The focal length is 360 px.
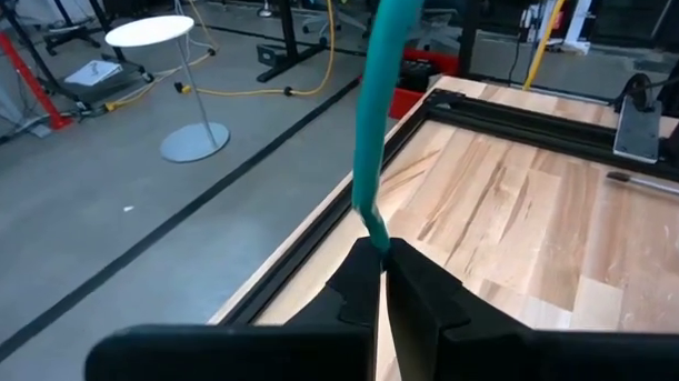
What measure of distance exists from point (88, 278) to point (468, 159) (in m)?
1.536

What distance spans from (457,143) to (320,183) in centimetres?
122.1

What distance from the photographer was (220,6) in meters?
4.348

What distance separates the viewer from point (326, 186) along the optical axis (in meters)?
1.754

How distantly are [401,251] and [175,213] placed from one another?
1769 mm

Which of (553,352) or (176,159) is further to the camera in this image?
(176,159)

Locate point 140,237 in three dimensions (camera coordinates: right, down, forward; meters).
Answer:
(-0.876, 0.205, 1.570)

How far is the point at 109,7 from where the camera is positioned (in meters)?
3.681

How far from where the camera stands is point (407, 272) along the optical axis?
0.259 feet

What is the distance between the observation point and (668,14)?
2.609 meters

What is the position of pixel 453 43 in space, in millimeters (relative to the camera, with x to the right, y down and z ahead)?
(843, -1080, 2642)

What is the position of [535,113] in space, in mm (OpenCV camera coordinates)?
(331, -130, 606)

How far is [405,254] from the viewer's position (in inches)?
3.55

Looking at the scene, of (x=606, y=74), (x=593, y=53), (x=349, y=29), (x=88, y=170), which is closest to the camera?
(x=88, y=170)

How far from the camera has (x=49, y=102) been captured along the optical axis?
229.2 centimetres

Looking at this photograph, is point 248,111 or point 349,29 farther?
point 349,29

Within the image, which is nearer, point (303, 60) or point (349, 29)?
point (303, 60)

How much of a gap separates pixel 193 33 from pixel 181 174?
2399 mm

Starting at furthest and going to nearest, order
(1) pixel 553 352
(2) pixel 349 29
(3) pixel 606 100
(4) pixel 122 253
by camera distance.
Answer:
(2) pixel 349 29 > (3) pixel 606 100 > (4) pixel 122 253 > (1) pixel 553 352

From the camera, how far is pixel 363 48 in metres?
3.057

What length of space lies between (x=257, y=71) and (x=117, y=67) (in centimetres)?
101.7

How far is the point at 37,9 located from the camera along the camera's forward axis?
3397 millimetres

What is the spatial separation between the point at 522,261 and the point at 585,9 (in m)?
3.170
